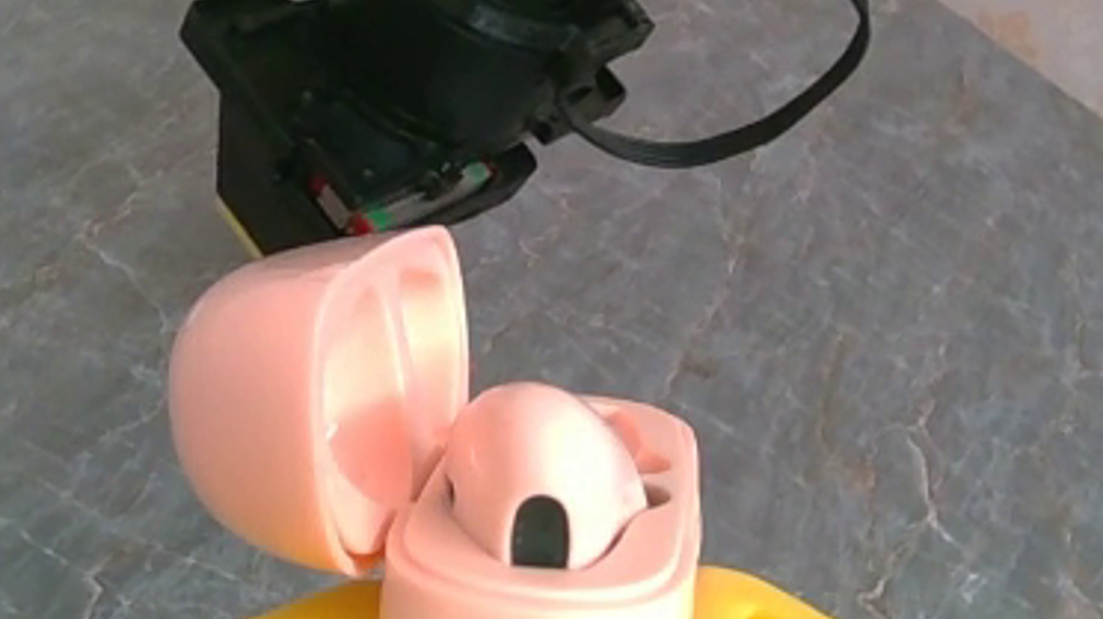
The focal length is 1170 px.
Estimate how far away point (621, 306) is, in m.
0.413
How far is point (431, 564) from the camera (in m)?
0.069
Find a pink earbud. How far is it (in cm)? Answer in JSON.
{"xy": [544, 478], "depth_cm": 7.1}
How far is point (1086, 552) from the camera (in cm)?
40.2
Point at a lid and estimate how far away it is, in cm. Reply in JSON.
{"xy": [321, 368], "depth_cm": 7.1}
